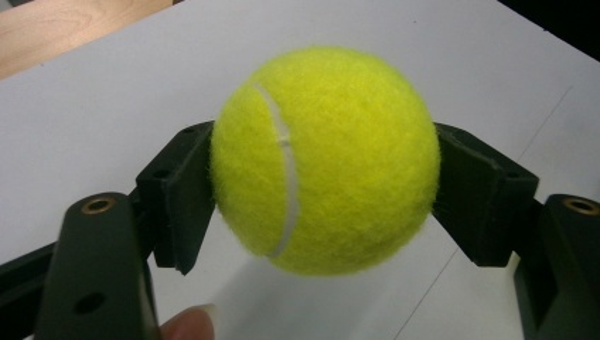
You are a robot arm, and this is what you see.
How much distance separates the camera from the spot at pixel x=259, y=240? Answer in a sentence.
Answer: From the lens, the spot at pixel x=259, y=240 is about 7.0 centimetres away.
Compute the depth of the spot at pixel x=123, y=187 in camera coordinates. Answer in a sentence.
Answer: Looking through the camera, the spot at pixel x=123, y=187 is about 18.9 centimetres away.
How far into the scene is the spot at pixel x=552, y=88, counting from the camera? Answer in a sentence.
Answer: The range from the camera to the spot at pixel x=552, y=88 is 28.6 centimetres.
Based on this photo, what's the distance between the spot at pixel x=123, y=187 and the spot at pixel x=259, y=240? Answer in a sentence.
Answer: The actual distance between the spot at pixel x=123, y=187 and the spot at pixel x=259, y=240 is close to 15.6 centimetres.
Tell me how far into the scene the spot at pixel x=177, y=189 sits, measured from the camera. Answer in a sentence.
Answer: The depth of the spot at pixel x=177, y=189 is 7.3 centimetres.
Let me know the depth of the spot at pixel x=486, y=155. Answer in a sentence.
Answer: Along the camera's viewing axis, the spot at pixel x=486, y=155 is 8.1 centimetres out.
